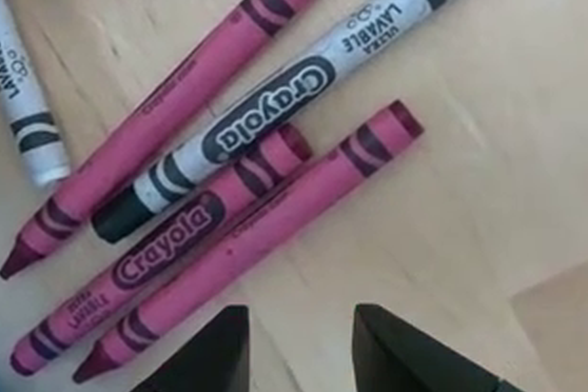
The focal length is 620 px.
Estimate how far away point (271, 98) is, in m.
0.114
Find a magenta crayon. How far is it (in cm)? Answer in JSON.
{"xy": [259, 172], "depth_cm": 11.8}
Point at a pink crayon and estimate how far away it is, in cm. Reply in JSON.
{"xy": [381, 139], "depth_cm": 11.2}
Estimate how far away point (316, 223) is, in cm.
12.3
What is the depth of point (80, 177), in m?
0.126
